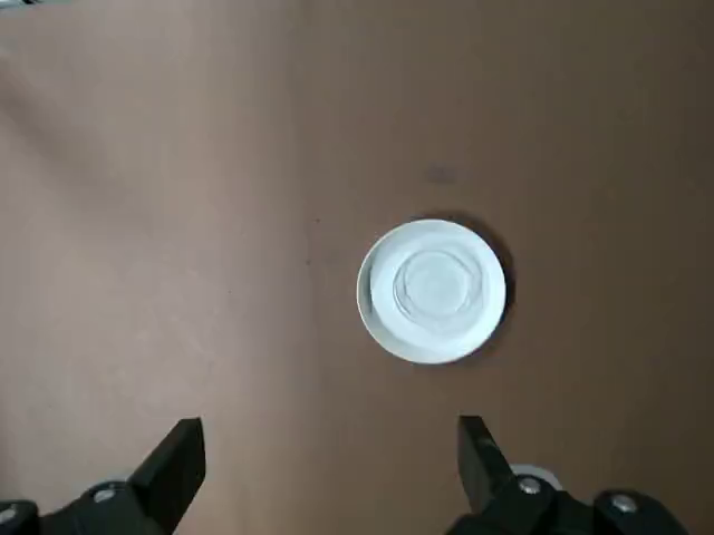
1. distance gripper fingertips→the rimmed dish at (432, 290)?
The rimmed dish at (432, 290) sits 41.5 cm from the gripper's fingertips.
